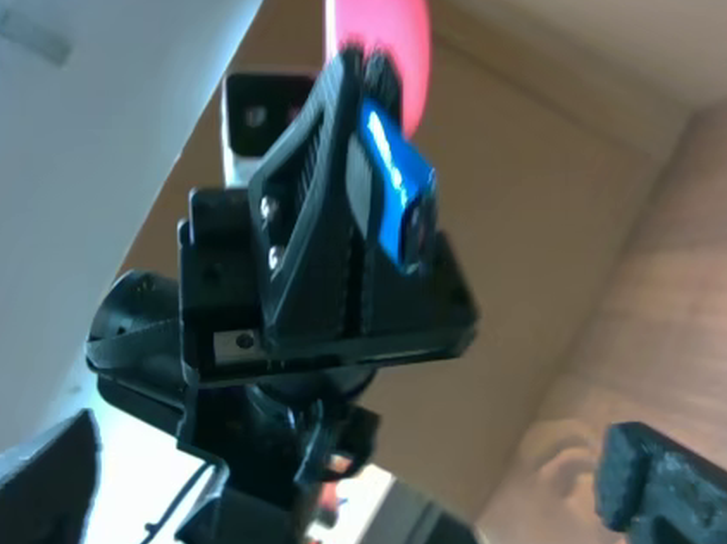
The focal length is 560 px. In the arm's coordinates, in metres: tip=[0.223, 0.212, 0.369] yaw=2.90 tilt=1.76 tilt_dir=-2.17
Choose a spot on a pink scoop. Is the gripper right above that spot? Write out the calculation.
Pink scoop: pixel (376, 7)
Going straight down, the gripper lands: right of the image
Gap right in the image ≈ 0.097 m, after correcting for the viewing angle (in raw pixels, the point is left of the landing spot)
Gap up in the image ≈ 0.087 m
Image right, in the arm's axes = (cos(yaw), sin(yaw)) = (cos(2.90), sin(2.90)) = (-0.971, 0.239)
Image up, in the arm's axes = (-sin(yaw), cos(yaw)) = (-0.239, -0.971)
Move = gap right * image right + gap up * image up = 0.097 * (-0.971, 0.239) + 0.087 * (-0.239, -0.971) = (-0.115, -0.061) m
Goal = tip + move = (0.223, 0.212) + (-0.115, -0.061) = (0.108, 0.151) m
Distance to move = sqrt((-0.115)^2 + (-0.061)^2) = 0.130 m
Lined up (within 0.02 m)? 0.130 >= 0.02, so no
